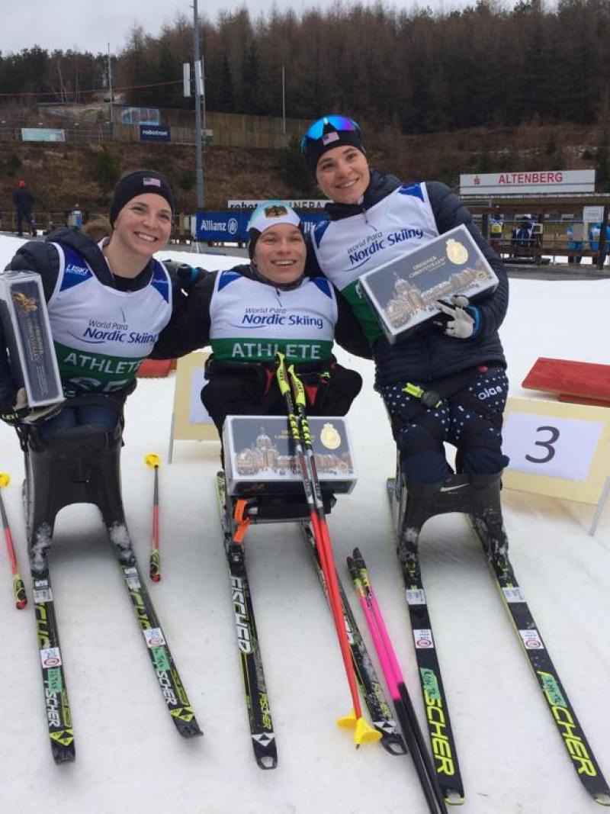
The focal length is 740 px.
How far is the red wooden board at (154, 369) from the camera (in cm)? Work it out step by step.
Endpoints: (139, 369), (174, 370)
Actual span ~ 30.5 cm
Apparent span = sqrt((174 - 139)**2 + (370 - 369)**2) = 35 px
Distance = focal length * actual span / apparent span = 740 * 30.5 / 35 = 644.9 cm
